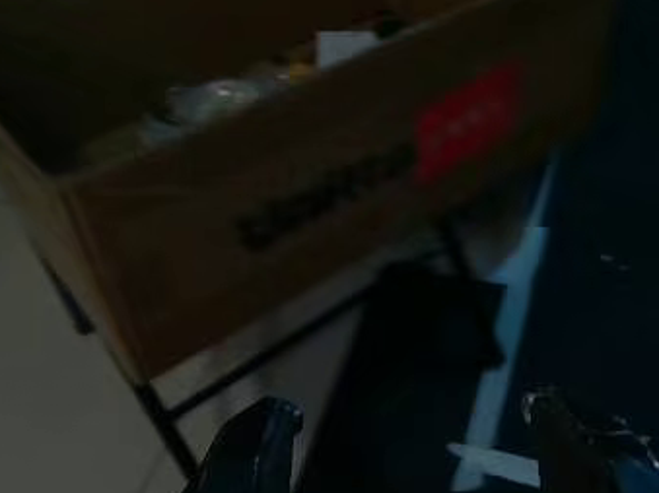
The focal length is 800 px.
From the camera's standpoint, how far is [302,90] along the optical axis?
44.9 cm

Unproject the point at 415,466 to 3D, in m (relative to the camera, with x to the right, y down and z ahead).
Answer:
(0.095, 0.244, 0.865)

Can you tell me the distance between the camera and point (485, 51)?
1.719 ft

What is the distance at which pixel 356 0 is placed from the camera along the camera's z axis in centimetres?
80.4

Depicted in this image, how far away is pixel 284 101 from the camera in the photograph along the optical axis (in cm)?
44.6

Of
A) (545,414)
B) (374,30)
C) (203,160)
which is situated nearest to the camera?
(545,414)

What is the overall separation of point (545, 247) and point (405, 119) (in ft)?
2.046

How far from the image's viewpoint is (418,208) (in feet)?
1.918

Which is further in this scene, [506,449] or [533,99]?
[506,449]

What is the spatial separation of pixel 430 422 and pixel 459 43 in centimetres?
51.7

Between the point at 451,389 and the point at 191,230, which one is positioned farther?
the point at 451,389

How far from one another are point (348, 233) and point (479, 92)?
12.9 cm

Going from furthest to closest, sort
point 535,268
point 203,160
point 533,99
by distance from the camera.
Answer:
1. point 535,268
2. point 533,99
3. point 203,160

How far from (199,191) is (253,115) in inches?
2.02

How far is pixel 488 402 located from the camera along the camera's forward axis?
0.913 meters

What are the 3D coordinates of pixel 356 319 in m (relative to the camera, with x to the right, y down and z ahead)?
(0.036, 0.095, 1.035)

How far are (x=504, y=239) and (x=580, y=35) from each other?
547 millimetres

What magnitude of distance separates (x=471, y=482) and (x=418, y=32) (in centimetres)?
53.7

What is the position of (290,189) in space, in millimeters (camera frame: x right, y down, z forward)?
(-23, -34, 488)

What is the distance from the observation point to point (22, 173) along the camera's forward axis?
0.447m

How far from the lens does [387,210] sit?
1.844ft

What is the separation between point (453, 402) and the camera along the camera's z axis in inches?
36.17
